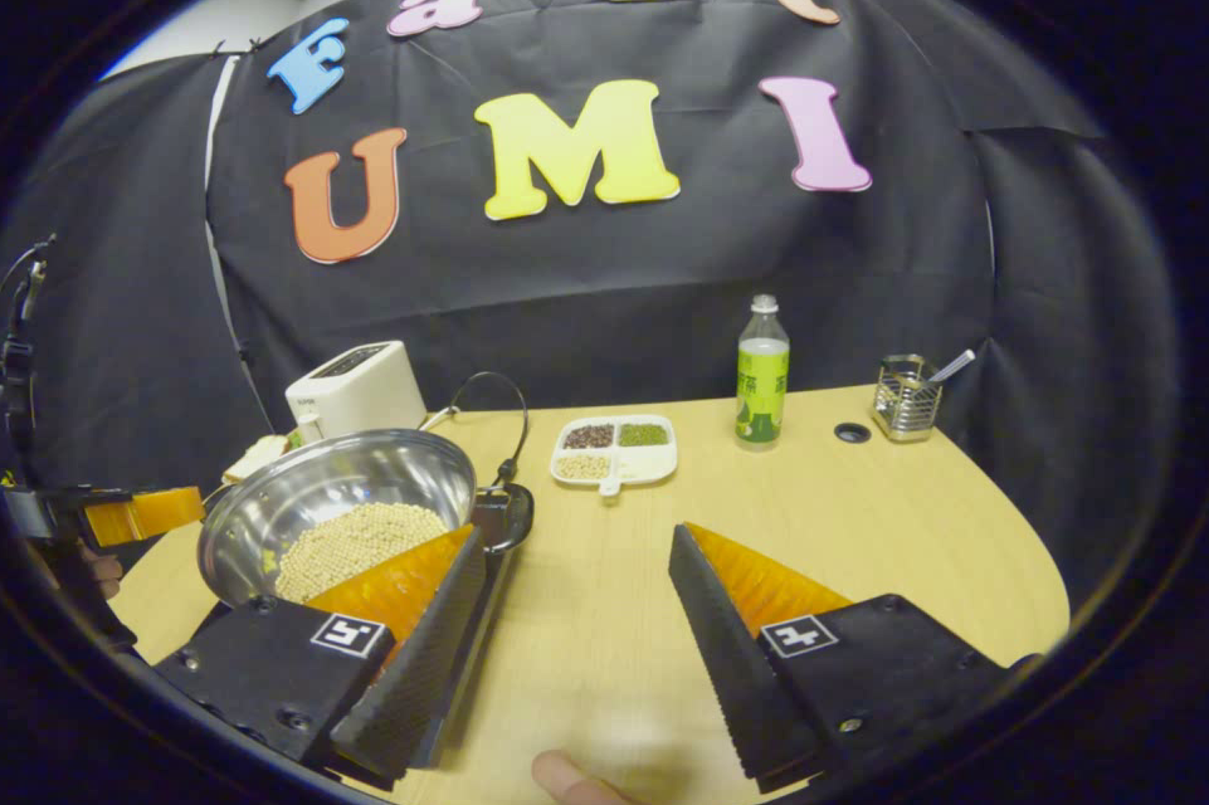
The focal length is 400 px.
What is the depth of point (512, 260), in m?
0.718
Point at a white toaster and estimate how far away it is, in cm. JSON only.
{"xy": [355, 394], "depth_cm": 48.1}
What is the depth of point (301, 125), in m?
0.555
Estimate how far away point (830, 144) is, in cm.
52.7
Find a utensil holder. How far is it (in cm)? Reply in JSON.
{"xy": [903, 396], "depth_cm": 40.1}
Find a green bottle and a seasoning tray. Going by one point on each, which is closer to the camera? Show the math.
Green bottle: pixel (764, 340), depth ≈ 43.1 cm
Seasoning tray: pixel (640, 463), depth ≈ 47.9 cm
Comparison: 43.1 < 47.9
Answer: green bottle
